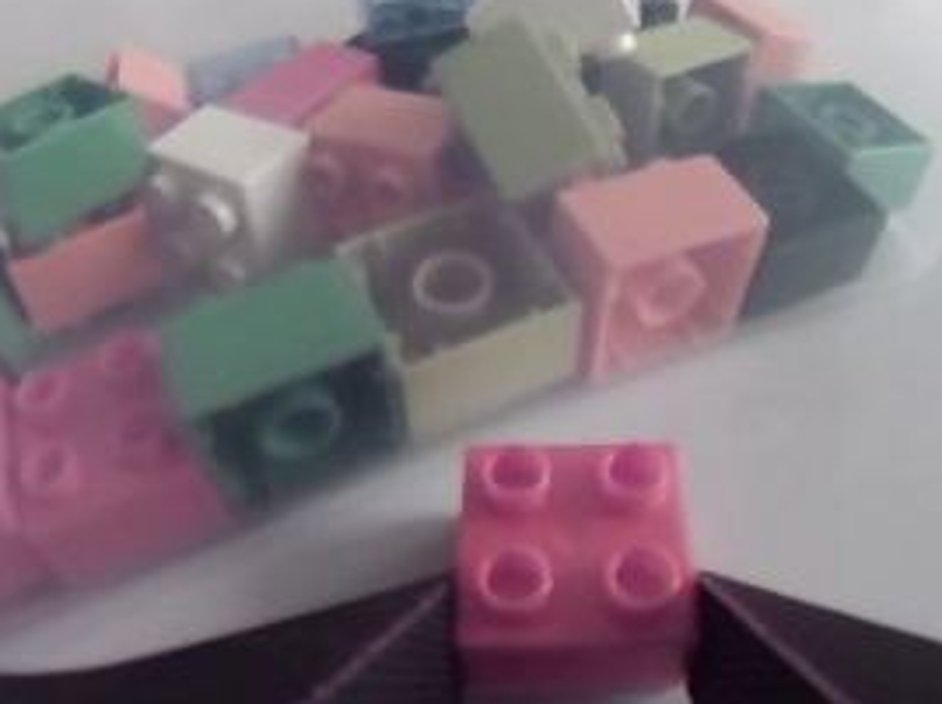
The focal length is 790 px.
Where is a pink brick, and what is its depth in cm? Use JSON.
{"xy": [579, 551], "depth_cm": 10.2}
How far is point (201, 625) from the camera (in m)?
0.112
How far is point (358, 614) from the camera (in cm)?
8.0
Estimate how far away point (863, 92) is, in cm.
11.5
